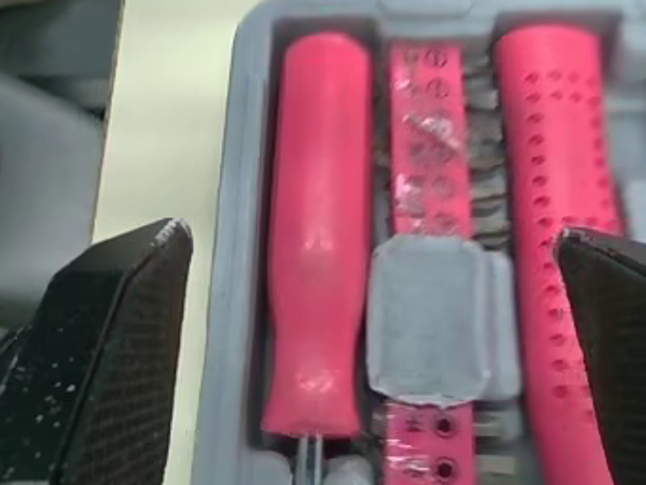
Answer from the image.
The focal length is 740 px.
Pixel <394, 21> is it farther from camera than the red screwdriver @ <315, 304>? yep
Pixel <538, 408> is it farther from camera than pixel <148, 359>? yep
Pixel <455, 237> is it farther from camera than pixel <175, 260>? yep
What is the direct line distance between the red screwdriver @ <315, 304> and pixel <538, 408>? 46 millimetres
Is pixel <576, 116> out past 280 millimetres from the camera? nope
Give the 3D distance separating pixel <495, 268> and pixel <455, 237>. 10 millimetres
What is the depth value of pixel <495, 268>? 148 millimetres
